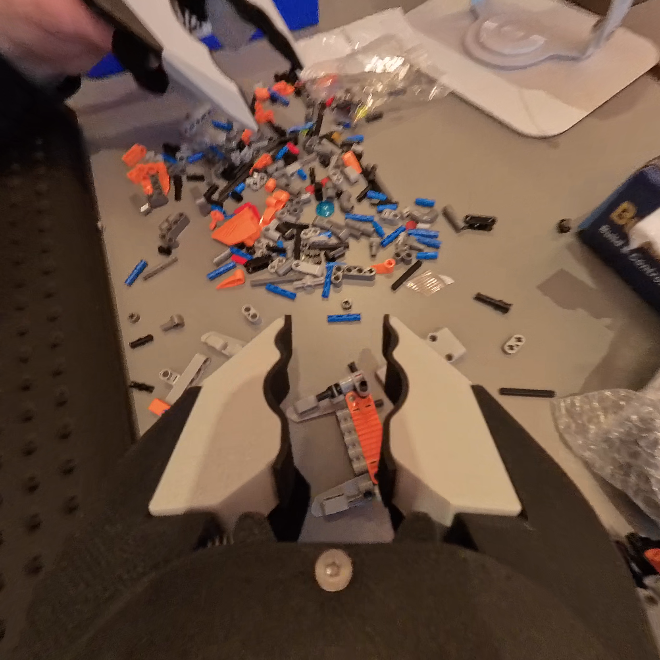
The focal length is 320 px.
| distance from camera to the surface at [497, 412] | 8.1 cm. |
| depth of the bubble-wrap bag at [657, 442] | 14.1 cm. |
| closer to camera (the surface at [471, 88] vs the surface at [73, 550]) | The surface at [73, 550]. |
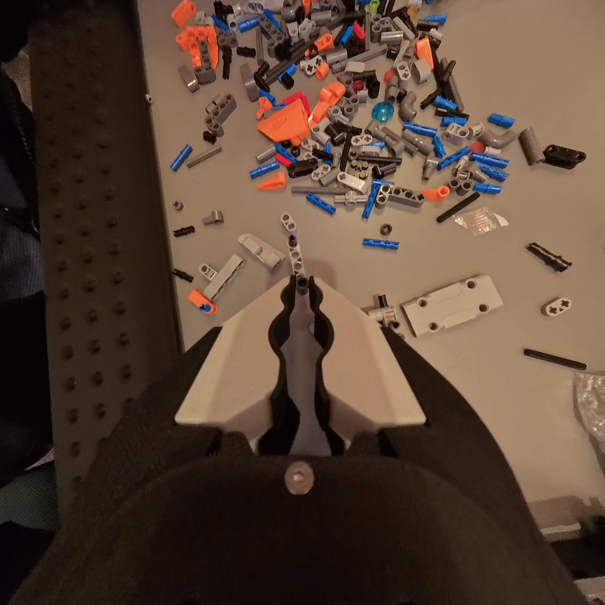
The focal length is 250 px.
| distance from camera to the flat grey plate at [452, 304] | 16.2 cm. |
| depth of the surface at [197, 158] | 20.3 cm. |
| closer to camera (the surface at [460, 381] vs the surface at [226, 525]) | The surface at [226, 525]. |
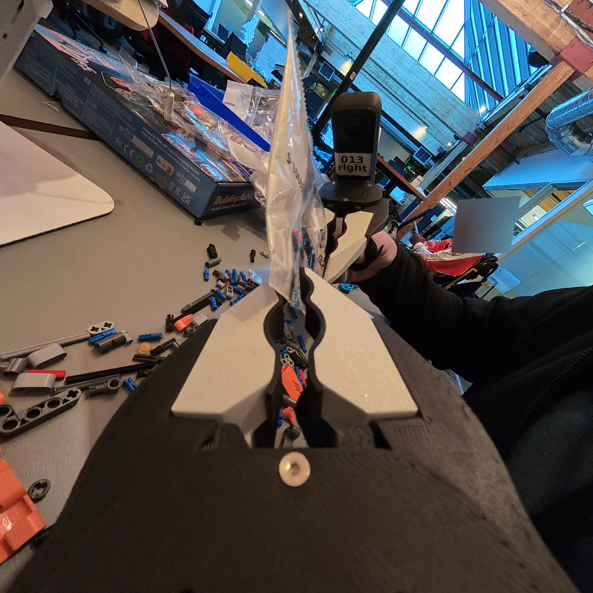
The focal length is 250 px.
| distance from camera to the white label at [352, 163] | 27.3 cm. |
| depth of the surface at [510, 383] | 28.4 cm. |
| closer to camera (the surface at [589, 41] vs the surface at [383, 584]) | The surface at [383, 584]. |
